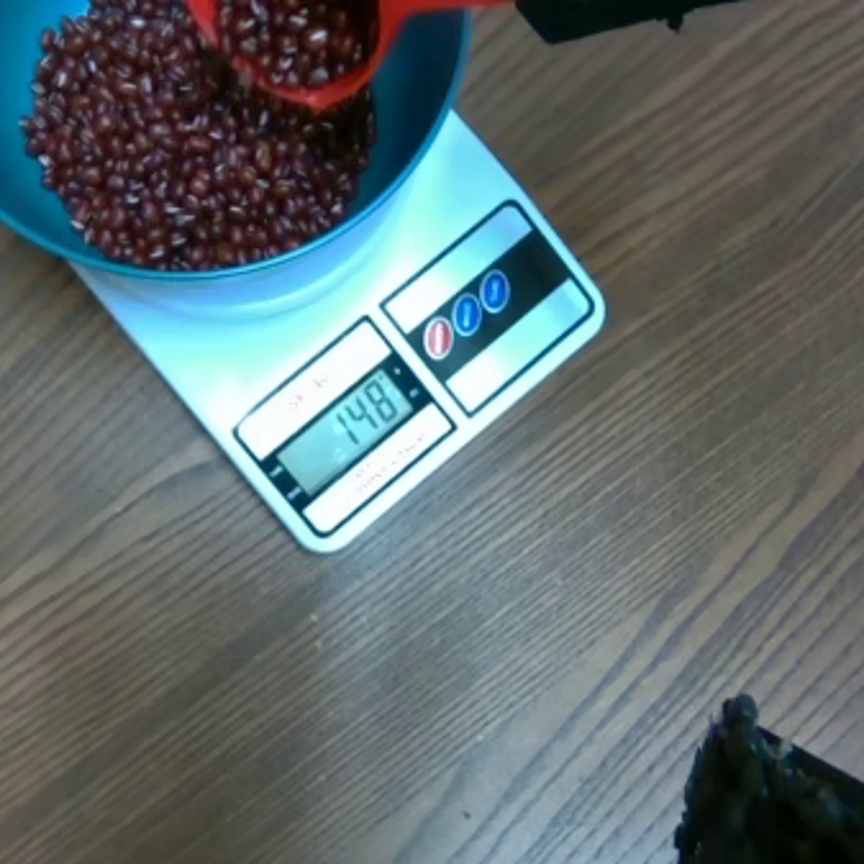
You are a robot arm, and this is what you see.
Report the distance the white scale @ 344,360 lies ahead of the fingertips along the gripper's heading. About 0.228m.
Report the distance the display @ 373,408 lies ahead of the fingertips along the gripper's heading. About 0.223m.
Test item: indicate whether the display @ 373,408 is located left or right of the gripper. Right.
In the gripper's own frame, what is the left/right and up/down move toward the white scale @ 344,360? Right by 0.013m; down by 0.031m.
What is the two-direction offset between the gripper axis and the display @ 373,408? Right by 0.023m; down by 0.048m.
